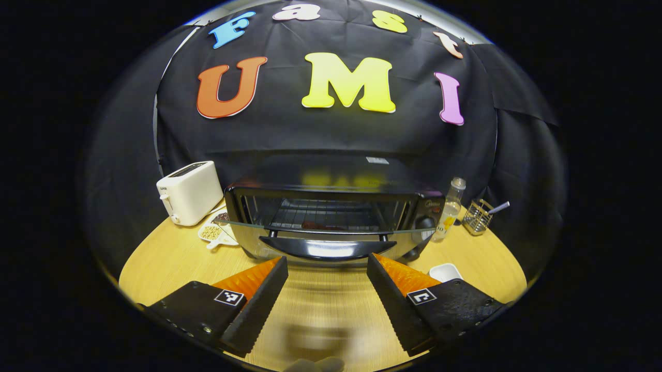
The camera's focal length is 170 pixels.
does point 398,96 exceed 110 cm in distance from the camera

no

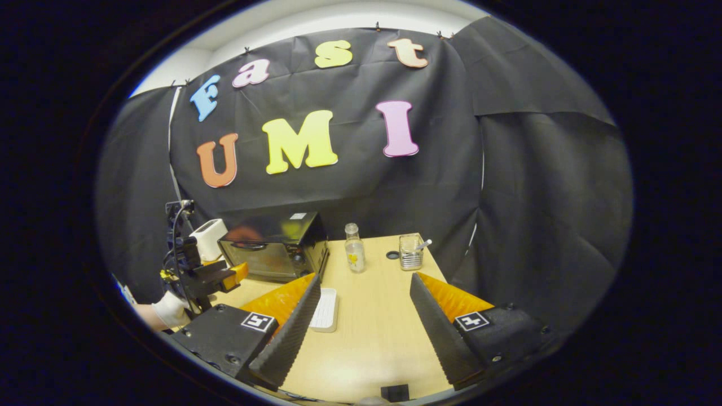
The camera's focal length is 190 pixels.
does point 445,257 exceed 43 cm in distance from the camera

yes

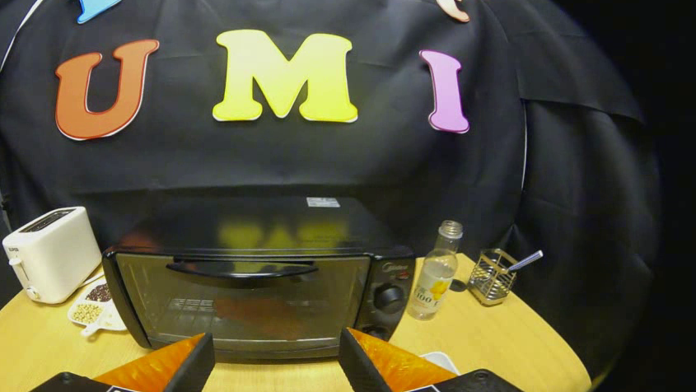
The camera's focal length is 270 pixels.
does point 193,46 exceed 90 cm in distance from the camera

no

